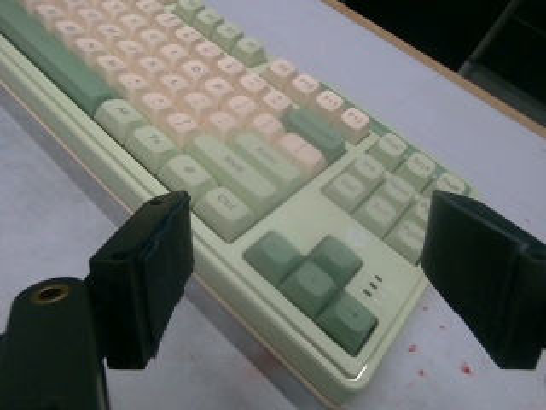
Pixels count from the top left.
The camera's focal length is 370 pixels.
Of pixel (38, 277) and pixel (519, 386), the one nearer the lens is pixel (38, 277).
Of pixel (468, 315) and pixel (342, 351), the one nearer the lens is pixel (468, 315).
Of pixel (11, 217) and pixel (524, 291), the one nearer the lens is pixel (524, 291).
